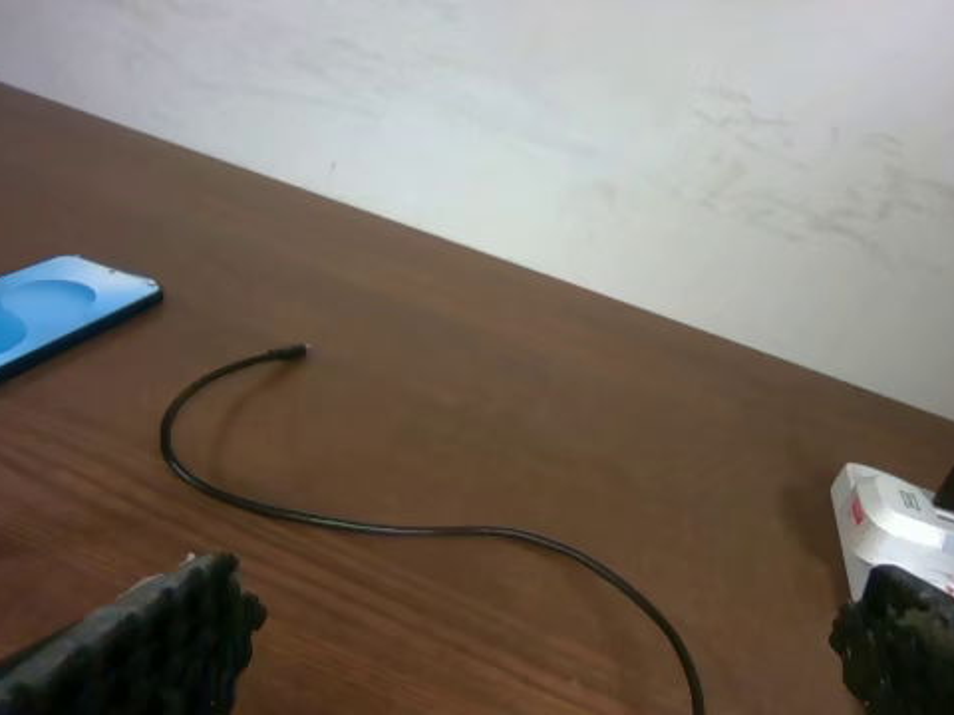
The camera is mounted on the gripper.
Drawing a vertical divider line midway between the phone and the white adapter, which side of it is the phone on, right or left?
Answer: left
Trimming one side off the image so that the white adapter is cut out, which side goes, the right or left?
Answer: right
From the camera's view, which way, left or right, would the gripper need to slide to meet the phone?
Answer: left
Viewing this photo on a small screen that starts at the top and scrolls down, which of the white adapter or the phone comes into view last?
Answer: the white adapter
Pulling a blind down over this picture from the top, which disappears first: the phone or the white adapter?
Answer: the phone
